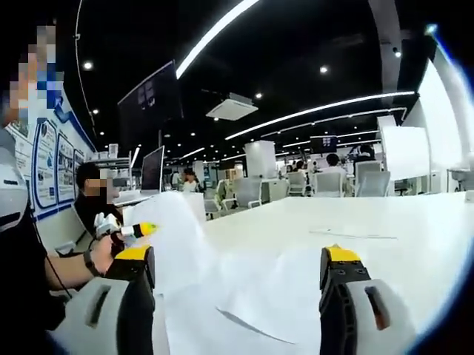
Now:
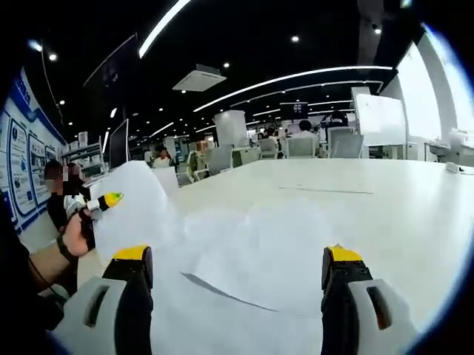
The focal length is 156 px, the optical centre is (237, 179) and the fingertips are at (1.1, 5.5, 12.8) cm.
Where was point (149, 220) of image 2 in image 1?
[185, 255]
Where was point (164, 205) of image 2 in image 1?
[200, 242]
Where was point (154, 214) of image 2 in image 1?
[189, 249]
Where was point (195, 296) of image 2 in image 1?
[229, 331]
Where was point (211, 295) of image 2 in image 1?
[244, 331]
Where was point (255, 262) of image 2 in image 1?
[285, 304]
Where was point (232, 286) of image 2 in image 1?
[266, 324]
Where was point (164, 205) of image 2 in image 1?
[199, 242]
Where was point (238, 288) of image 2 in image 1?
[271, 325]
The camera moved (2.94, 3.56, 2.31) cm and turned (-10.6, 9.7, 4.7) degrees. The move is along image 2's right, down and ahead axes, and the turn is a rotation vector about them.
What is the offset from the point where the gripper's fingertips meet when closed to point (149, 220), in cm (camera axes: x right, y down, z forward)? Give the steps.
Match in image 1: (185, 255)
Lens distortion: too large to triangulate
Depth by eye ≈ 28.2 cm
Right of the camera ≈ -18.3 cm
Down from the camera ≈ 8.4 cm
From the fingertips = (right, down, depth) - fingertips = (-18.3, 8.4, 28.2) - (1.1, 5.5, 12.8) = (-19.4, 2.9, 15.4) cm
Between the fingers? no
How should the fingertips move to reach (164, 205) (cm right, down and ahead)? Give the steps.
Match in image 1: (200, 242)
Lens distortion: too large to triangulate
Depth by eye ≈ 31.9 cm
Right of the camera ≈ -16.2 cm
Down from the camera ≈ 5.9 cm
From the fingertips = (right, down, depth) - fingertips = (-16.2, 5.9, 31.9) - (1.1, 5.5, 12.8) = (-17.3, 0.4, 19.1) cm
Between the fingers? no
